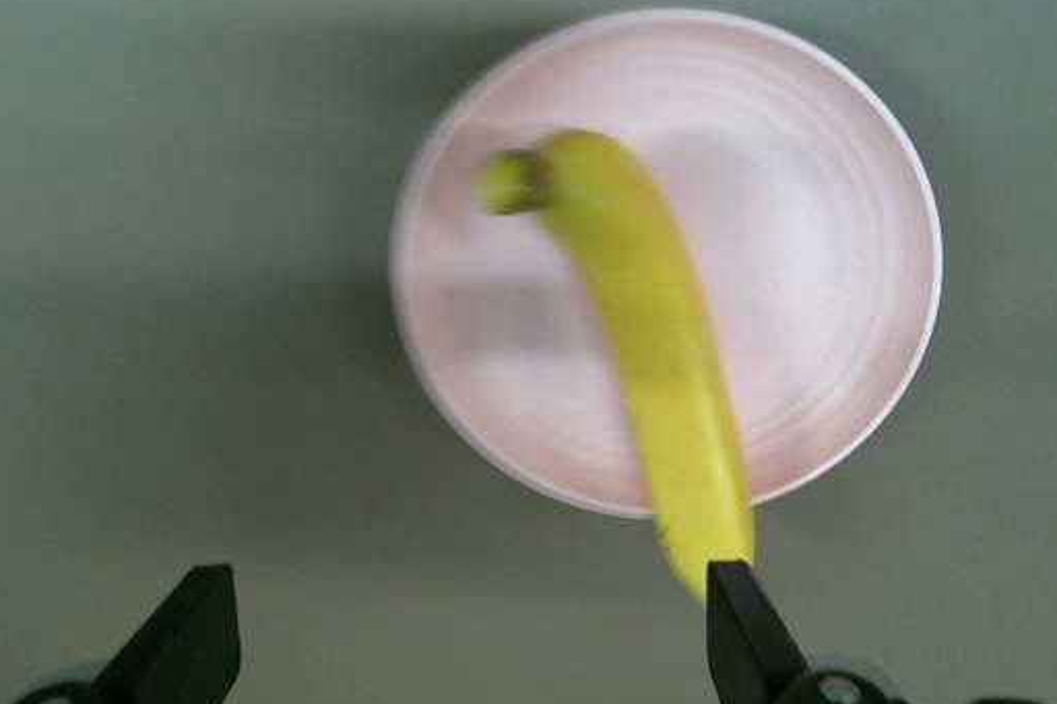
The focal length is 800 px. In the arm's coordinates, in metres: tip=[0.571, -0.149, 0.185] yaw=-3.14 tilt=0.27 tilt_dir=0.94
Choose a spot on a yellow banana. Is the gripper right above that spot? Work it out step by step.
Yellow banana: at (591, 190)
Going straight down, the gripper lands at: (561, 300)
Error right in the image ≈ 0.014 m
Error up in the image ≈ 0.055 m
Image right, in the arm's axes = (cos(yaw), sin(yaw)) = (cos(-3.14), sin(-3.14)) = (-1.000, -0.002)
Image up, in the arm's axes = (-sin(yaw), cos(yaw)) = (0.002, -1.000)
Move = error right · image right + error up · image up = 0.014 · (-1.000, -0.002) + 0.055 · (0.002, -1.000) = (-0.014, -0.055) m
Goal = tip + move = (0.571, -0.149) + (-0.014, -0.055) = (0.557, -0.204) m
Distance to move = √((-0.014)² + (-0.055)²) = 0.057 m
Lined up (within 0.02 m)? 0.057 ≥ 0.02, so no
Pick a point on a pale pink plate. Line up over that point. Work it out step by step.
Pale pink plate: at (793, 180)
Going straight down, the gripper lands at: (561, 300)
Error right in the image ≈ 0.085 m
Error up in the image ≈ 0.050 m
Image right, in the arm's axes = (cos(yaw), sin(yaw)) = (cos(-3.14), sin(-3.14)) = (-1.000, -0.002)
Image up, in the arm's axes = (-sin(yaw), cos(yaw)) = (0.002, -1.000)
Move = error right · image right + error up · image up = 0.085 · (-1.000, -0.002) + 0.050 · (0.002, -1.000) = (-0.085, -0.050) m
Goal = tip + move = (0.571, -0.149) + (-0.085, -0.050) = (0.486, -0.199) m
Distance to move = √((-0.085)² + (-0.050)²) = 0.099 m
Lined up before moving (within 0.02 m)? 0.099 ≥ 0.02, so no
